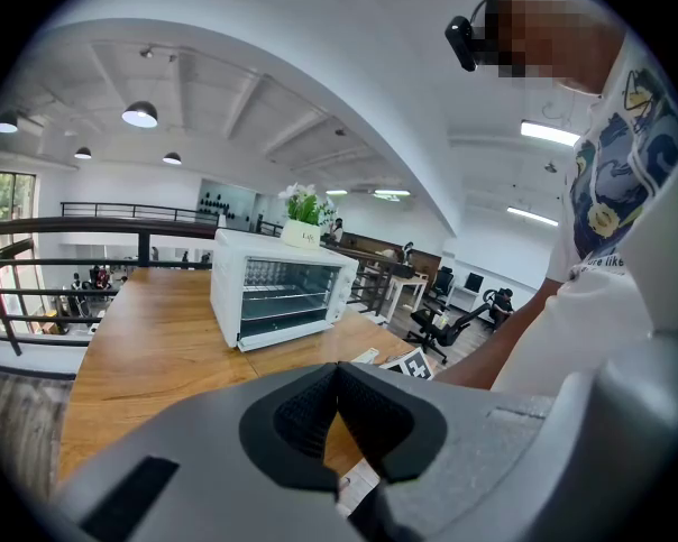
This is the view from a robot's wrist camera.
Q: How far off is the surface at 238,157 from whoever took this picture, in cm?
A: 444.7
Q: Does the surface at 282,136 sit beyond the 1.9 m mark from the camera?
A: Yes
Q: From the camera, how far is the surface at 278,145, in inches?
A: 167.1
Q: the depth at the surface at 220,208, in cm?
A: 492.5
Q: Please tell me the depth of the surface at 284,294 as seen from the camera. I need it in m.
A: 0.632
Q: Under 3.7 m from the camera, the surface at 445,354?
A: Yes
